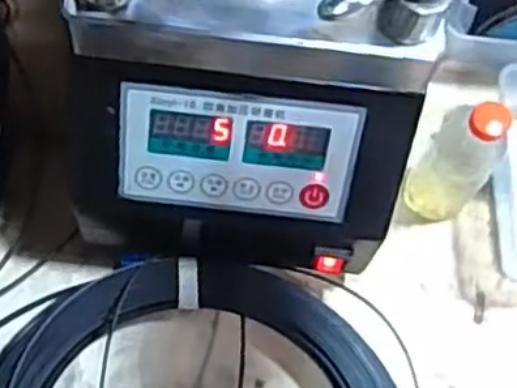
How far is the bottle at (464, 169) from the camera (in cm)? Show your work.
Edges: (498, 100), (421, 221)
Actual span ≈ 10.8 cm
Span in the image = √((498 - 421)² + (221 - 100)²) = 143 px
Focal length ≈ 810 px
Distance = focal length × actual span / span in the image = 810 × 10.8 / 143 = 61.2 cm
